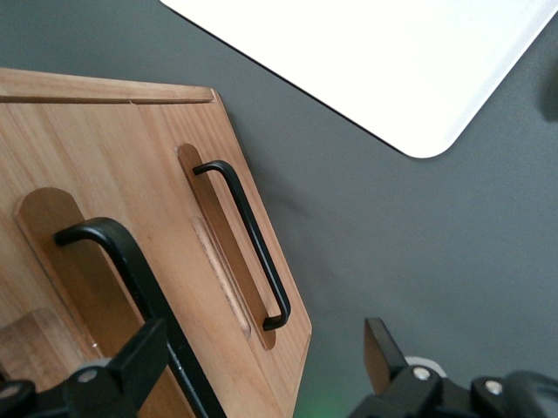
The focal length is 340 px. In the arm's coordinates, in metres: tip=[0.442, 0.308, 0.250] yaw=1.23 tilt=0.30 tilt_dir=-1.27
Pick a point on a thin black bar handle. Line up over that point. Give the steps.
Thin black bar handle: at (274, 322)
Where the gripper would land: (329, 187)
Offset right in the image ≈ -0.035 m
Offset up in the image ≈ -0.102 m
Image right, in the arm's axes = (cos(yaw), sin(yaw)) = (cos(1.23), sin(1.23)) = (0.334, 0.942)
Image up, in the arm's axes = (-sin(yaw), cos(yaw)) = (-0.942, 0.334)
Move = offset right * image right + offset up * image up = -0.035 * (0.334, 0.942) + (-0.102) * (-0.942, 0.334) = (0.084, -0.067) m
Target = tip + move = (0.442, 0.308) + (0.084, -0.067) = (0.526, 0.241) m
Distance to move = sqrt(0.084^2 + (-0.067)^2) = 0.107 m
Already lined up (within 0.02 m)? 0.107 >= 0.02, so no
